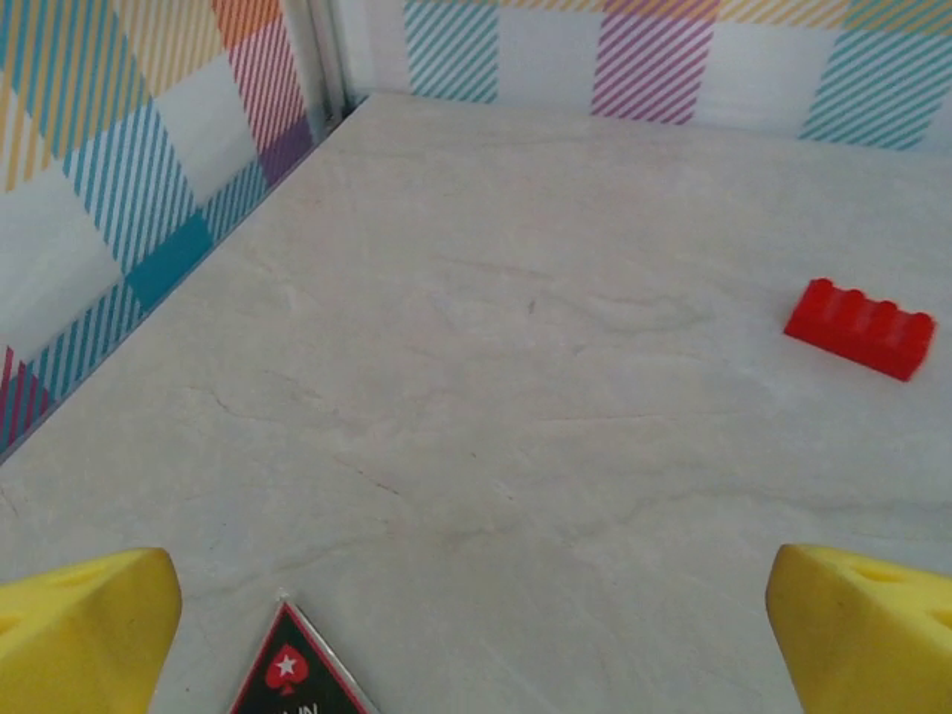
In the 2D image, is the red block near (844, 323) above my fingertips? yes
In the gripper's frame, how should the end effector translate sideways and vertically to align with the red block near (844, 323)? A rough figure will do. right 20 cm, down 4 cm
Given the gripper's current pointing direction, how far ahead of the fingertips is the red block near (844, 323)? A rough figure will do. 21 cm
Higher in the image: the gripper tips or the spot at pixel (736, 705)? the gripper tips
